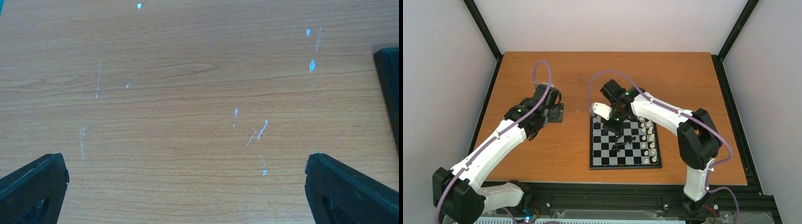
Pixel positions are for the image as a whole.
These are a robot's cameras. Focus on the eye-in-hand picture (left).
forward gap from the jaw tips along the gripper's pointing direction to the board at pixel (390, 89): 5.5 inches
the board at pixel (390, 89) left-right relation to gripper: right
